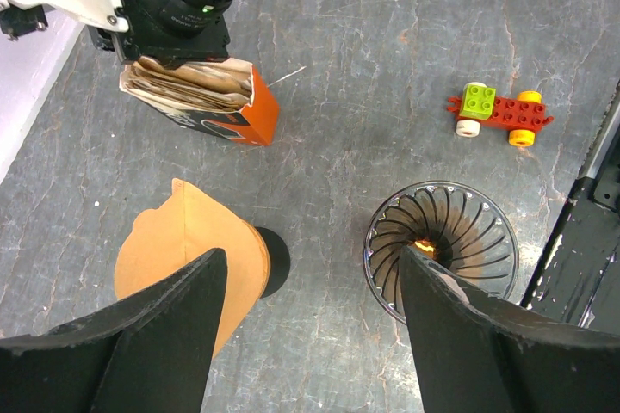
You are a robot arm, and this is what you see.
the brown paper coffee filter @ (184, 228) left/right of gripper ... Left
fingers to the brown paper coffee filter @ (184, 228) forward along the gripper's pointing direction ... 88 millimetres
